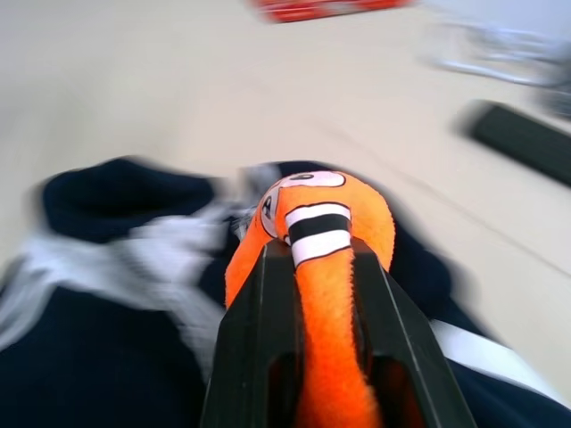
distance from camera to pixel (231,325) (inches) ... 2.4
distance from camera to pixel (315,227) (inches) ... 3.0
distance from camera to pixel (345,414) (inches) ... 2.3
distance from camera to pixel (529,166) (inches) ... 12.8
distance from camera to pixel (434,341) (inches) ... 2.4
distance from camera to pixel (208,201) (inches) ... 8.7
